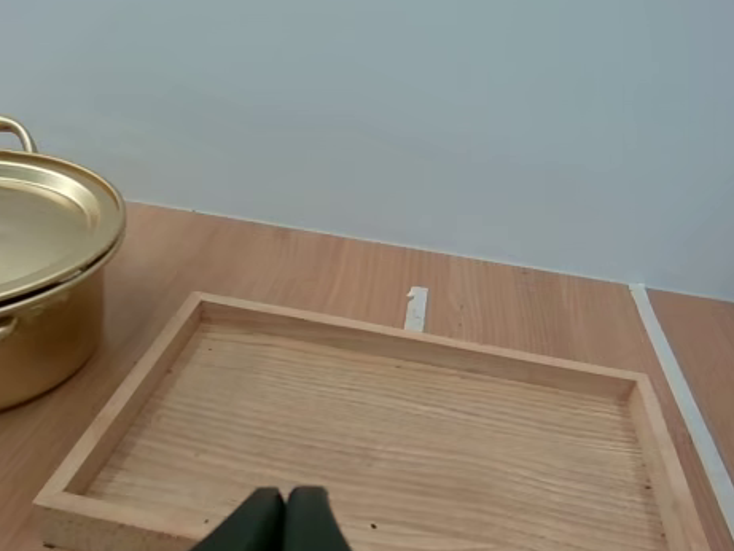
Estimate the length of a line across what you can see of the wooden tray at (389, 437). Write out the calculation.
Real size ~ 26.0 cm
Edge pixels: (104, 407), (704, 539)
Size in the image = sqrt((704 - 104)**2 + (539 - 407)**2) = 614 px
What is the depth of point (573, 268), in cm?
47.3
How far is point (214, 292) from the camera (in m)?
0.402
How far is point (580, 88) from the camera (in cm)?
40.0
